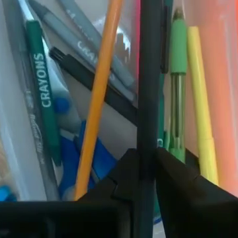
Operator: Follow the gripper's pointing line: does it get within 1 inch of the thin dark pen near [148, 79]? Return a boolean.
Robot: false
